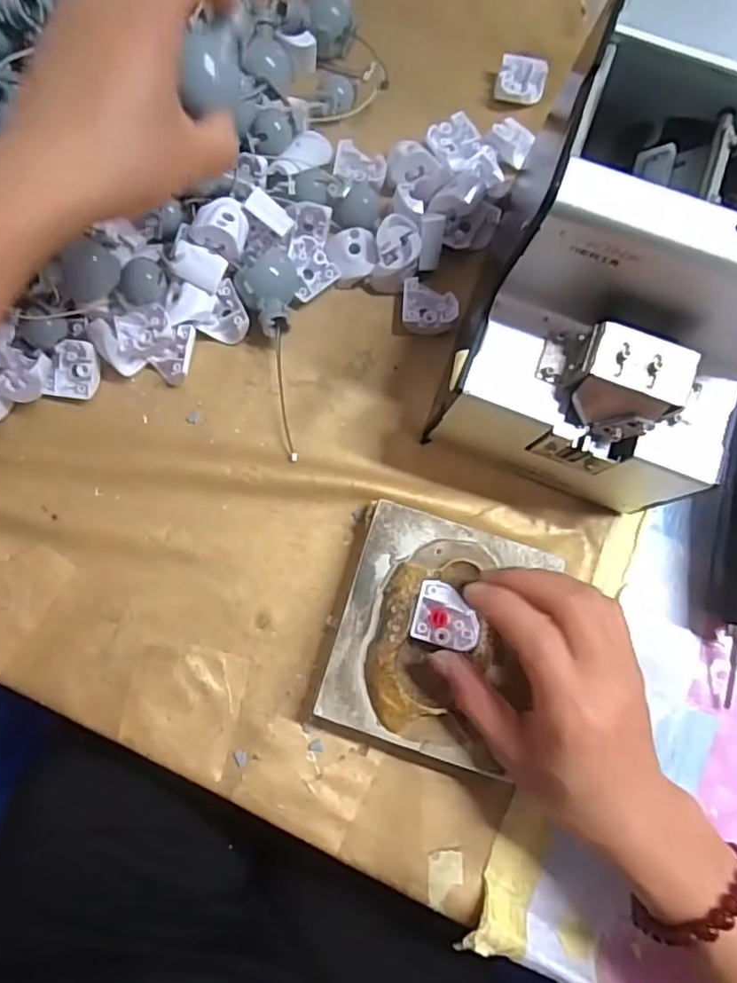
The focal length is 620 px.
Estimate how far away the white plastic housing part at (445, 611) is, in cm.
31.3
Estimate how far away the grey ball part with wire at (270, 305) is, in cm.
35.6
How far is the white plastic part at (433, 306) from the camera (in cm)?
37.5
